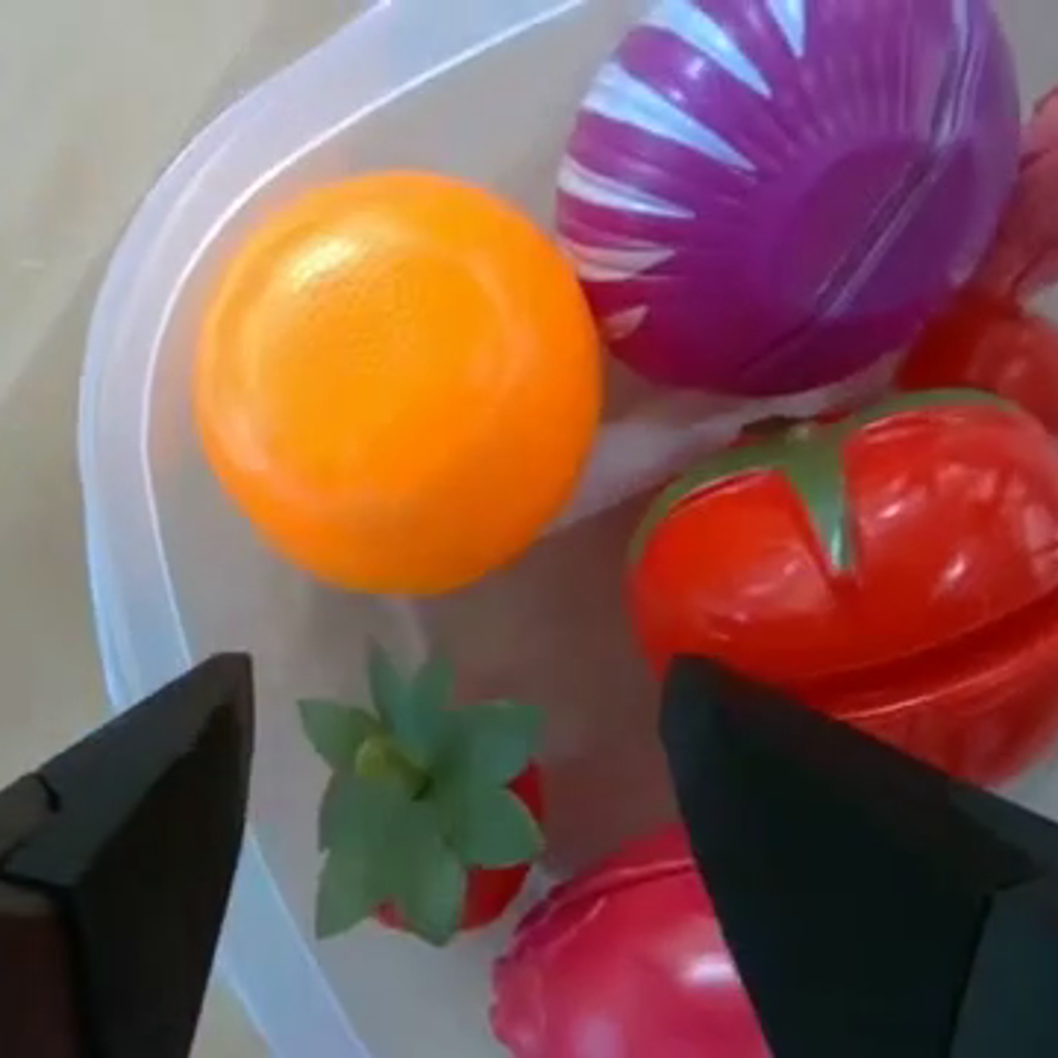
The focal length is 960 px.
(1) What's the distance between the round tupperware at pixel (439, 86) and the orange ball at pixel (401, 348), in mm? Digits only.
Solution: 64
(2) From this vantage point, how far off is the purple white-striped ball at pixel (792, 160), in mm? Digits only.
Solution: 96
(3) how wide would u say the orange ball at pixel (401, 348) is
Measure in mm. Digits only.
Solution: 46
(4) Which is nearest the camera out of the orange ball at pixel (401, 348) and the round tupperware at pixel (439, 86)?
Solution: orange ball
